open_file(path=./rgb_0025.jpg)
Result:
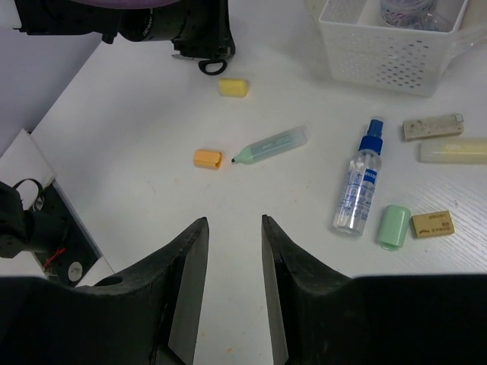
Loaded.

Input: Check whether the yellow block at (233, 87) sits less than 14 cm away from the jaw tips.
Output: no
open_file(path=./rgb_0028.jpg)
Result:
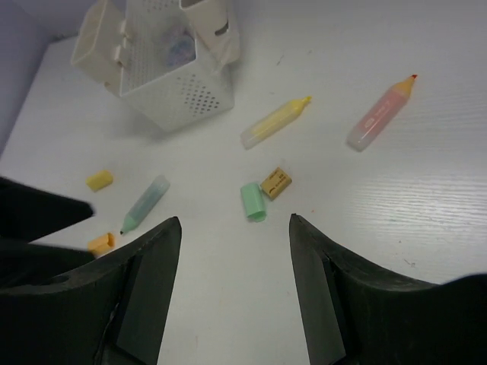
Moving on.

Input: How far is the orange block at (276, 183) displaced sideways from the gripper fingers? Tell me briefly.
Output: Should be 4.3 cm right.
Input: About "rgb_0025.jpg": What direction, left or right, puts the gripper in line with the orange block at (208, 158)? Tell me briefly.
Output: The orange block at (208, 158)? left.
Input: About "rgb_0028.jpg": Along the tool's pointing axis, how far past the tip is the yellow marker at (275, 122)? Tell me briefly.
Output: Looks like 22.7 cm.
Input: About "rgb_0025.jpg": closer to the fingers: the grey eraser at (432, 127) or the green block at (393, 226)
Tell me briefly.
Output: That's the green block.
